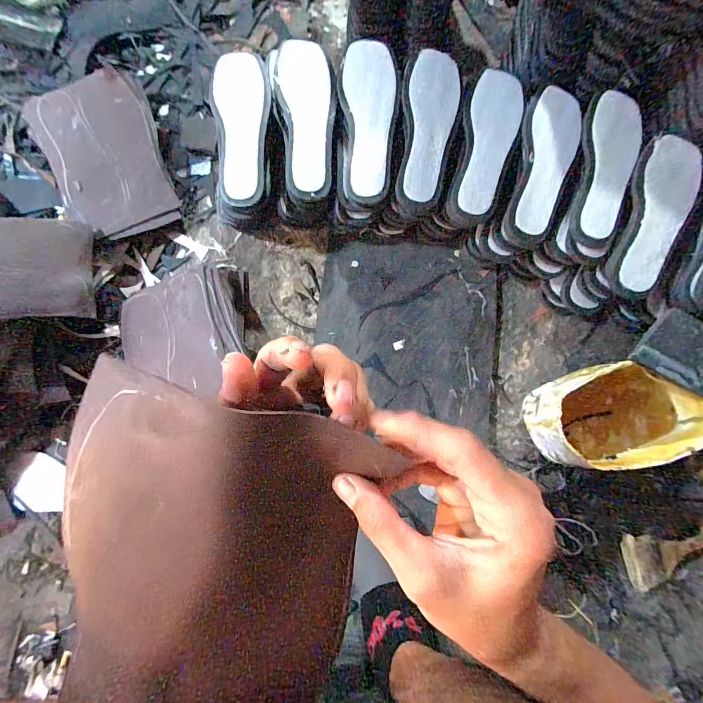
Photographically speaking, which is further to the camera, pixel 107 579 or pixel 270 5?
pixel 270 5

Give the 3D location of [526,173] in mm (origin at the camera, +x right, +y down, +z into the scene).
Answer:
(242, -249, 496)

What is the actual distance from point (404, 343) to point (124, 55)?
755 mm

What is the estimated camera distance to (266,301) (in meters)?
0.603

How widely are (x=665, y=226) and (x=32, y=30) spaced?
3.671 ft

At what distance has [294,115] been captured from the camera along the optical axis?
501 millimetres

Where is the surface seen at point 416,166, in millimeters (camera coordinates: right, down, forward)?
(90, -260, 495)

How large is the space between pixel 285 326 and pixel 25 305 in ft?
1.340

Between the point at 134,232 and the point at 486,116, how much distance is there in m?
0.606

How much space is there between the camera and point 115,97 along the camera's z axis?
580 millimetres

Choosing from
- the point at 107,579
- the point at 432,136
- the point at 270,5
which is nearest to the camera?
the point at 107,579

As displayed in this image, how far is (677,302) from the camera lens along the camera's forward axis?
49.9 cm

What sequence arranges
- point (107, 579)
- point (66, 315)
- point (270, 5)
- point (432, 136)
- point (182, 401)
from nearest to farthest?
point (182, 401)
point (107, 579)
point (432, 136)
point (66, 315)
point (270, 5)

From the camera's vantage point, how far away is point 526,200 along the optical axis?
487 mm

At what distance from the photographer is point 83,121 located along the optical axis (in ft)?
1.901

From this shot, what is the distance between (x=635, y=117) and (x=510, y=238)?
0.822 ft

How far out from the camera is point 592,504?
0.547 m

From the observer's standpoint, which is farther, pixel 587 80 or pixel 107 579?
pixel 587 80

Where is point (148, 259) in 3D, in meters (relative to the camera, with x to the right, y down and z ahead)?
(-0.375, -0.172, 0.644)

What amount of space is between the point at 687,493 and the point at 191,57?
3.695 ft

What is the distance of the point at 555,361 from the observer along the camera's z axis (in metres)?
0.590

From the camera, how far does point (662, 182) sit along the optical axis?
49.0 centimetres
